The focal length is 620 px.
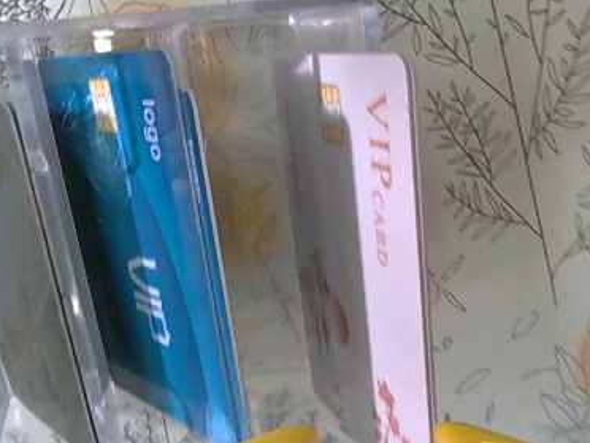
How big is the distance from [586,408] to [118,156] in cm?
16.5

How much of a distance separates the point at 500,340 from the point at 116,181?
124mm

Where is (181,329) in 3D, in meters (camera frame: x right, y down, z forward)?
(-0.024, 0.023, 0.135)

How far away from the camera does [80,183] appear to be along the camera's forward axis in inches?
5.70

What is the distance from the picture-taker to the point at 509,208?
176mm

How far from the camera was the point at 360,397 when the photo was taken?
0.133m

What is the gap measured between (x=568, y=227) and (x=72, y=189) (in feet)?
0.445

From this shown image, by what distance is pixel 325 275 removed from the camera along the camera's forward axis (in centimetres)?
13.7

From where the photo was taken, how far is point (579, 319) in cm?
18.6

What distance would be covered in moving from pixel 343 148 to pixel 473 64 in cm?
7.0

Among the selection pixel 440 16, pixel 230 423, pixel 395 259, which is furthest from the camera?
pixel 440 16

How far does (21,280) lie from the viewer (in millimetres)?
148

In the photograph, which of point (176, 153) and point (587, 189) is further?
point (587, 189)

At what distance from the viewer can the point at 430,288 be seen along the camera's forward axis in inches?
7.26

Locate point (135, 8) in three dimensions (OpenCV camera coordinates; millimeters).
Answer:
(-41, -55, 165)

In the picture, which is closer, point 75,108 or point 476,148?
point 75,108

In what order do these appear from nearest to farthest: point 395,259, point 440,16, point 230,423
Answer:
1. point 395,259
2. point 230,423
3. point 440,16

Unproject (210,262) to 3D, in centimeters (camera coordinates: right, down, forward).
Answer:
(-1.6, 0.8, 12.3)

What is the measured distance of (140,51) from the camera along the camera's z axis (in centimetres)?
11.6

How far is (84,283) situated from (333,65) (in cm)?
7.4

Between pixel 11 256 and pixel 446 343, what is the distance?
4.81 inches

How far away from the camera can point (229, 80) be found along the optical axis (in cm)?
16.8

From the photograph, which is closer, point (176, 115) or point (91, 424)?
point (176, 115)
